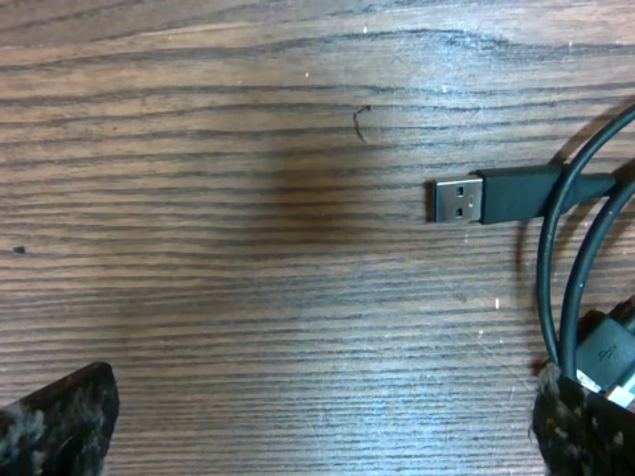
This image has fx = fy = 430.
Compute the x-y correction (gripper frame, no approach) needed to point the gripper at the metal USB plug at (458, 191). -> 3.6 centimetres to the right, 3.1 centimetres up
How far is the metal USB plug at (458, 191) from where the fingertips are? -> 6.5 centimetres
